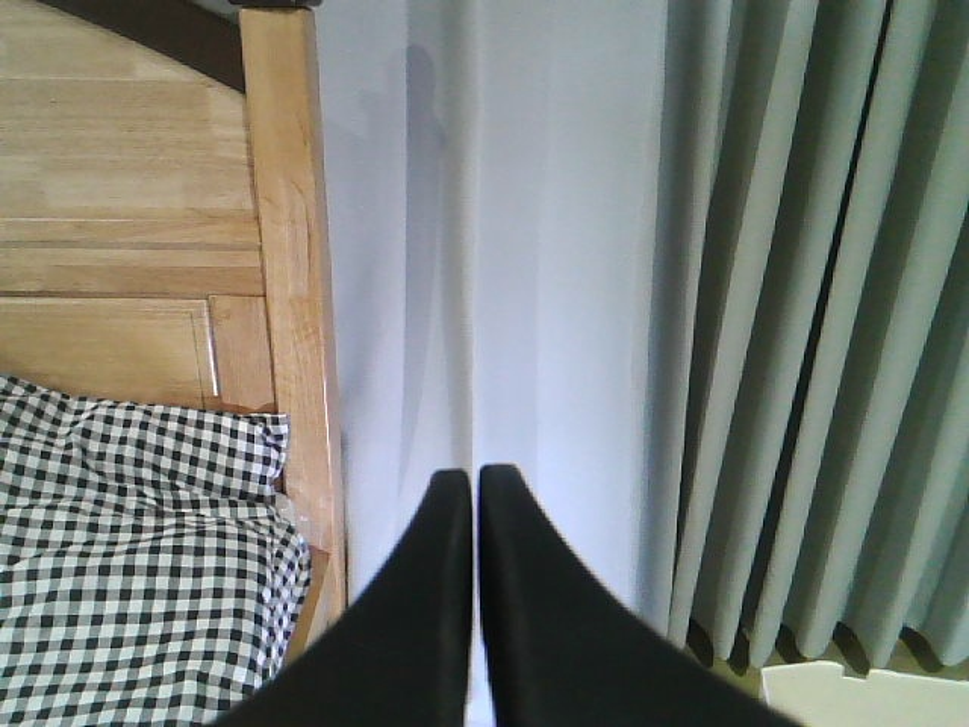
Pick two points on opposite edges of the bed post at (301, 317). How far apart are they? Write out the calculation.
Actual size ~ 7.1 cm
Edge pixels: (269, 320), (332, 315)
Apparent size = sqrt((332 - 269)**2 + (320 - 315)**2) = 63 px
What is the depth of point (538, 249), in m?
0.918
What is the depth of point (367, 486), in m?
1.003
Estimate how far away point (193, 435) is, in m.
0.852
